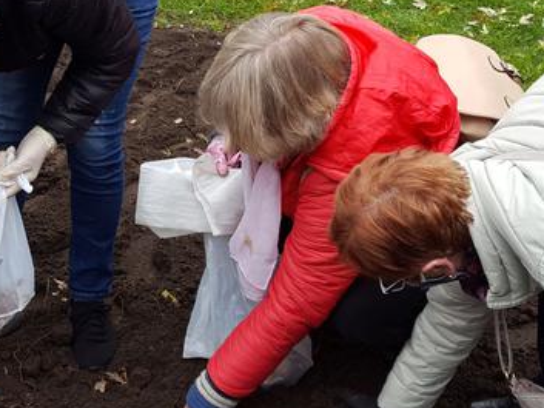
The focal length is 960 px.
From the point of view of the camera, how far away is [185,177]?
2.53m

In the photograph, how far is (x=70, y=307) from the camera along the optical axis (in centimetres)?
286

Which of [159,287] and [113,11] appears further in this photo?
[159,287]

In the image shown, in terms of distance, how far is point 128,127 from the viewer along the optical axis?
3851 millimetres

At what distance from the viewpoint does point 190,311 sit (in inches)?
116

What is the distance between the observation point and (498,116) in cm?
244

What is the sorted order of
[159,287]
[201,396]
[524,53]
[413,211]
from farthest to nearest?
[524,53] > [159,287] > [201,396] > [413,211]

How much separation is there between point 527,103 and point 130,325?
143 centimetres

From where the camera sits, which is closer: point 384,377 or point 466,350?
point 466,350

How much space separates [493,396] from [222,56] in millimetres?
1238

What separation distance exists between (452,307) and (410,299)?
25 cm

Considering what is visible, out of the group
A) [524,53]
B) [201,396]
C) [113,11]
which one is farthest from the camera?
[524,53]

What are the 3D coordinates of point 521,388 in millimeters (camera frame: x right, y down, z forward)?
(517, 382, 2029)

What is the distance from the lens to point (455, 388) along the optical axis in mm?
2631

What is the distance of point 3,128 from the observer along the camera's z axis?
236 centimetres

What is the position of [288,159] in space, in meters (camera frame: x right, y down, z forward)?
(0.04, -0.10, 2.14)

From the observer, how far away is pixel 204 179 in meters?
2.49

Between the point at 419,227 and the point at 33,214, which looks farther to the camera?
the point at 33,214

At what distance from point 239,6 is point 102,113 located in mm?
2705

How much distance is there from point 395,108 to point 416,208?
15.6 inches

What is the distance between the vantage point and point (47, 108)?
2.18 meters

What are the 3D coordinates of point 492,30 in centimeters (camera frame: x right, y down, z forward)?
(107, -85, 463)

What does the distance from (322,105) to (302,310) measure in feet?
1.65
